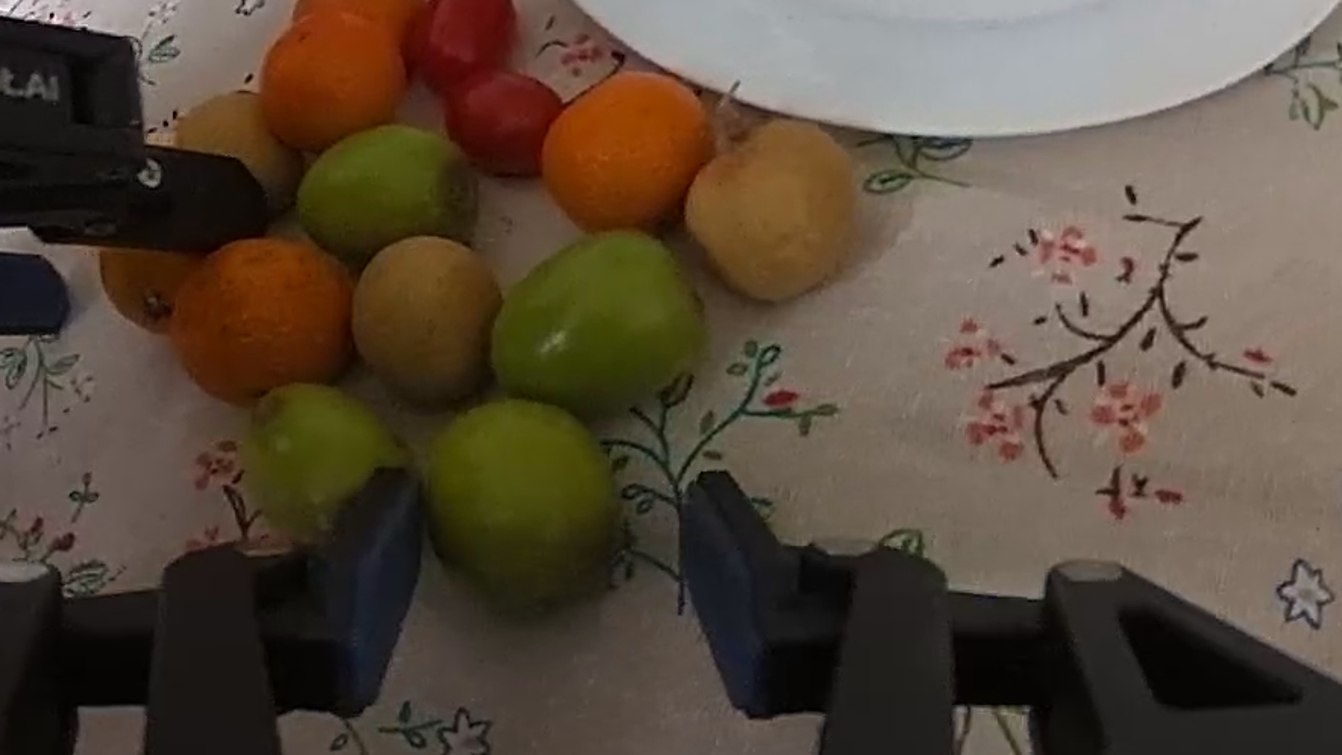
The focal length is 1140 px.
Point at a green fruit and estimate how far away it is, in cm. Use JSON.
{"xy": [607, 323], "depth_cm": 17.4}
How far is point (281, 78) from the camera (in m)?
0.23
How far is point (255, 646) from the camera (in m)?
0.08
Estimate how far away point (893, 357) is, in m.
0.18
